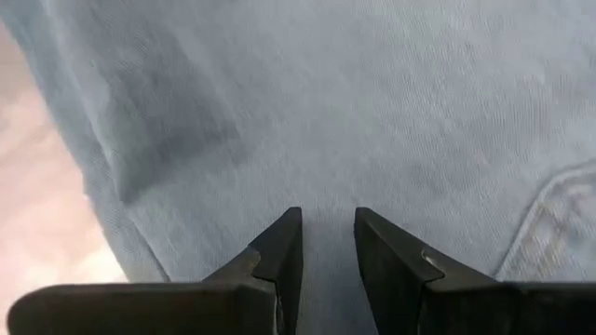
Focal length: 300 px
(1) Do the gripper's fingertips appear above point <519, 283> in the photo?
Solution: yes
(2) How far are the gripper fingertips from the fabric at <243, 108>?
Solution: 65 mm
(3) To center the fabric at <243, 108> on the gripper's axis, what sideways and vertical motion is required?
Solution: 36 mm to the left / 35 mm up
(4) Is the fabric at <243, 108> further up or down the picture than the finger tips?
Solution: up
